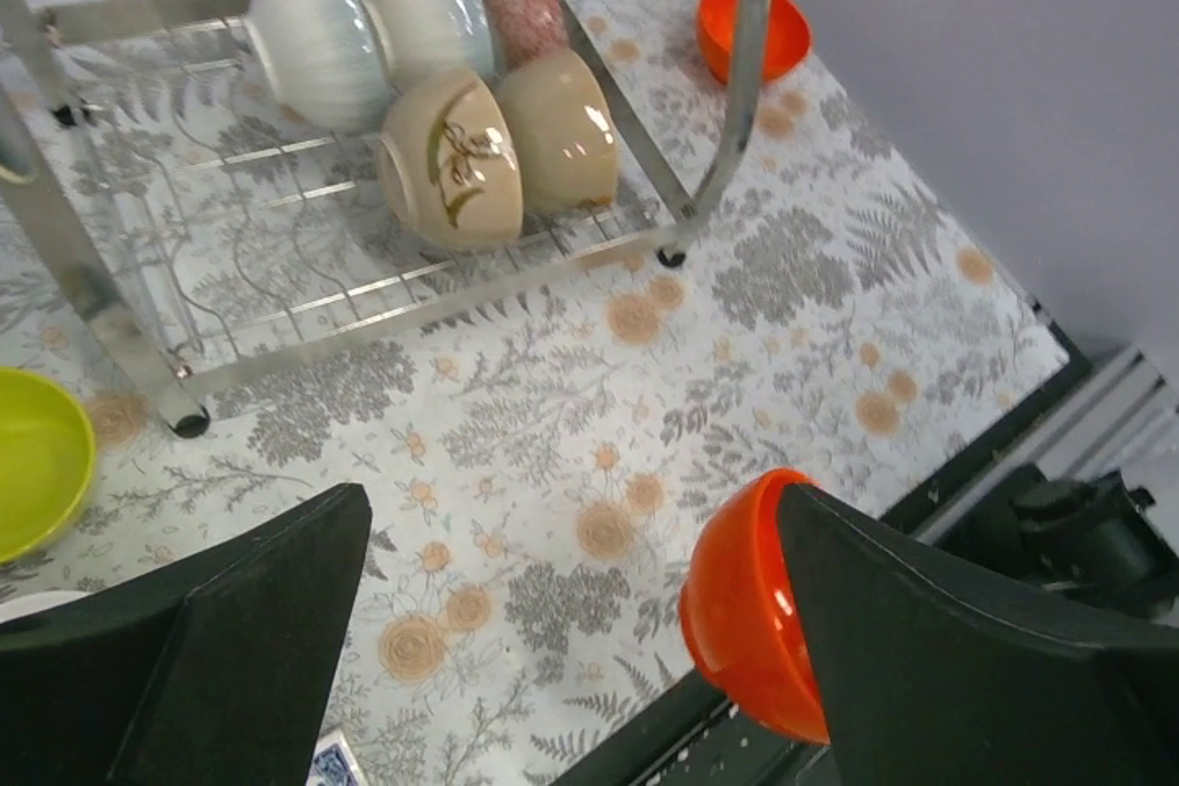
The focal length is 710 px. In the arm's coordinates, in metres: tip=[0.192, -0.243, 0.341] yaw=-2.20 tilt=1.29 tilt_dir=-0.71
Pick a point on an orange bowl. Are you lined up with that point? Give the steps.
Orange bowl: at (740, 626)
Spot straight below the gripper: (448, 633)
Error right in the image ~ 0.088 m
Error up in the image ~ -0.017 m
Image right, in the arm's axes = (cos(yaw), sin(yaw)) = (cos(-2.20), sin(-2.20)) = (-0.589, -0.808)
Image up, in the arm's axes = (-sin(yaw), cos(yaw)) = (0.808, -0.589)
Move = error right * image right + error up * image up = 0.088 * (-0.589, -0.808) + (-0.017) * (0.808, -0.589) = (-0.066, -0.061) m
Target = tip + move = (0.192, -0.243) + (-0.066, -0.061) = (0.126, -0.304) m
Length of the move = sqrt((-0.066)**2 + (-0.061)**2) = 0.090 m
Lined up (within 0.02 m)? 0.090 >= 0.02, so no
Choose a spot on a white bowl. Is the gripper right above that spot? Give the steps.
White bowl: at (311, 36)
Spot straight below the gripper: (448, 633)
Error right in the image ~ -0.120 m
Error up in the image ~ 0.332 m
Image right, in the arm's axes = (cos(yaw), sin(yaw)) = (cos(-2.20), sin(-2.20)) = (-0.589, -0.808)
Image up, in the arm's axes = (-sin(yaw), cos(yaw)) = (0.808, -0.589)
Move = error right * image right + error up * image up = -0.120 * (-0.589, -0.808) + 0.332 * (0.808, -0.589) = (0.339, -0.099) m
Target = tip + move = (0.192, -0.243) + (0.339, -0.099) = (0.531, -0.342) m
Length of the move = sqrt(0.339**2 + (-0.099)**2) = 0.353 m
Lined up (within 0.02 m)? 0.353 >= 0.02, so no
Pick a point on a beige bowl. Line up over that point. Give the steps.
Beige bowl: at (552, 105)
Spot straight below the gripper: (448, 633)
Error right in the image ~ 0.029 m
Error up in the image ~ 0.304 m
Image right, in the arm's axes = (cos(yaw), sin(yaw)) = (cos(-2.20), sin(-2.20)) = (-0.589, -0.808)
Image up, in the arm's axes = (-sin(yaw), cos(yaw)) = (0.808, -0.589)
Move = error right * image right + error up * image up = 0.029 * (-0.589, -0.808) + 0.304 * (0.808, -0.589) = (0.229, -0.202) m
Target = tip + move = (0.192, -0.243) + (0.229, -0.202) = (0.421, -0.445) m
Length of the move = sqrt(0.229**2 + (-0.202)**2) = 0.305 m
Lined up already (within 0.02 m)? 0.305 >= 0.02, so no
